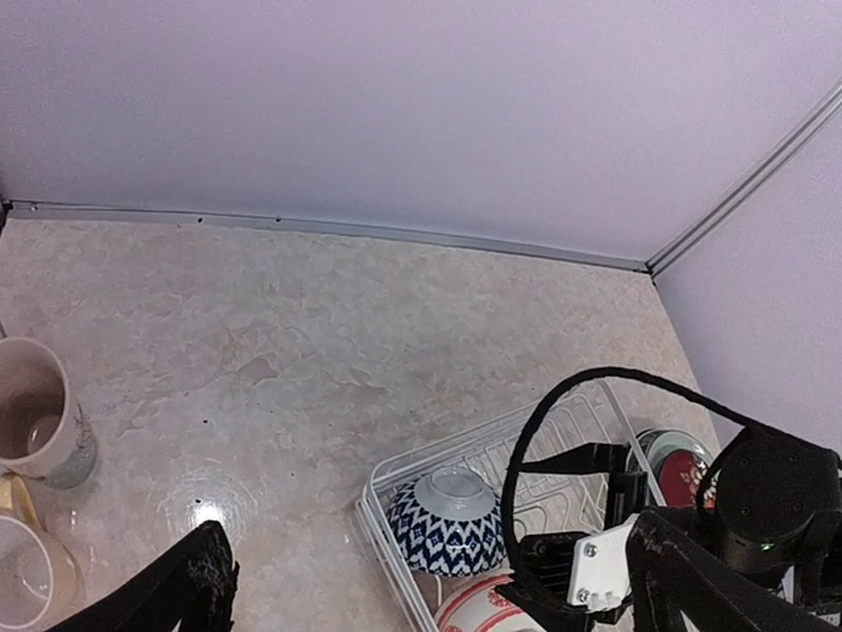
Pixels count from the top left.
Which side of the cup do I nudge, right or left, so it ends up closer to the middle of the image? left
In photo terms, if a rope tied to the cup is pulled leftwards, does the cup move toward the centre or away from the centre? away from the centre
